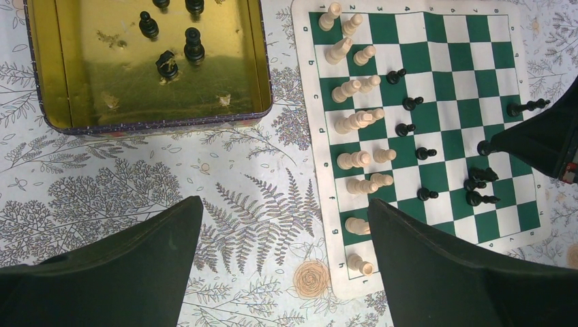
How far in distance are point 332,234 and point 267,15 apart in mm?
242

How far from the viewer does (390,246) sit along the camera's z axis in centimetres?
11.6

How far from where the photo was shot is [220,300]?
281 millimetres

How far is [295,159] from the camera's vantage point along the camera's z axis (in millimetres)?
308

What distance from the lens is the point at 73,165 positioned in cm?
25.2

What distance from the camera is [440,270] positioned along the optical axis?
79 millimetres

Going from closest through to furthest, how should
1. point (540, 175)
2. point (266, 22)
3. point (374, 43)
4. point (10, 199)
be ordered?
point (10, 199) < point (266, 22) < point (374, 43) < point (540, 175)

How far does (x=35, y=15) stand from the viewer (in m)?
0.214

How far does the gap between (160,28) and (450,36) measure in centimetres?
34.4

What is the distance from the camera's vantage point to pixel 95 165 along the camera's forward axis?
25.7 centimetres

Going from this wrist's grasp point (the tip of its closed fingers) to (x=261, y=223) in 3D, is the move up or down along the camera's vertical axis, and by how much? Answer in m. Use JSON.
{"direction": "down", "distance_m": 0.039}

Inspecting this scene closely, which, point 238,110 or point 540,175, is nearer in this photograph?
point 238,110

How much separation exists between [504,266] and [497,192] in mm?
389

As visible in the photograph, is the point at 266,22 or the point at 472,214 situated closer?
the point at 266,22

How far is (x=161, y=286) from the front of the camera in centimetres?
10.1

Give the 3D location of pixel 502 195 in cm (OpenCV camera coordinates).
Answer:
(27.9, 3.9, 38.3)

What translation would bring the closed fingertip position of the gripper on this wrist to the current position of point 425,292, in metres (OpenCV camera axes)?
(0.043, 0.019, -0.062)

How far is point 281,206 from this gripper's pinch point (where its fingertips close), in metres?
0.154

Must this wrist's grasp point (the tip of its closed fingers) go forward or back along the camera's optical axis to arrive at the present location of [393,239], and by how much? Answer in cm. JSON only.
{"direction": "back", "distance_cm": 3.6}

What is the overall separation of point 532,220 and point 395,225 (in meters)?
0.411

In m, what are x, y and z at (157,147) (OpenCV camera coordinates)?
(-0.124, -0.018, 0.272)

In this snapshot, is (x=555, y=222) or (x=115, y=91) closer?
(x=115, y=91)

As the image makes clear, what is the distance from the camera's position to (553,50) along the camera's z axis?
42.5cm

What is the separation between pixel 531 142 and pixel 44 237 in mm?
458

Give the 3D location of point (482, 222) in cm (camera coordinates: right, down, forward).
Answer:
(24.7, 7.1, 37.2)

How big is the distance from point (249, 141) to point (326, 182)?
9.3 cm

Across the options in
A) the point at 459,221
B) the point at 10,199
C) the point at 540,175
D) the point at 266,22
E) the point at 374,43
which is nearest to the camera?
the point at 10,199
